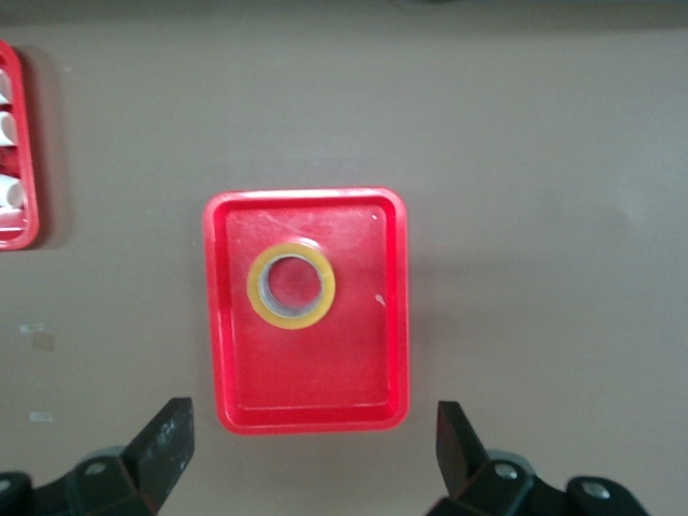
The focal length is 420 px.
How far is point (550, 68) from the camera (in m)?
0.555
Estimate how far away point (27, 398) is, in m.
0.592
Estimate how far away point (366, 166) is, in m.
0.565
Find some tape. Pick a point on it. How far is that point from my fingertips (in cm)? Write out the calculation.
Where the fingertips would meet: pixel (319, 411), depth ≈ 16.4 cm
Tape: pixel (283, 316), depth ≈ 53.4 cm
Ahead = object depth - fingertip depth = 53.4 - 16.4 = 37.0 cm
Right of the fingertips ≈ -7.0 cm
Down from the fingertips ≈ 1.3 cm
Distance = √(ahead² + right² + down²) = √(37.0² + (-7.0)² + 1.3²) = 37.7 cm
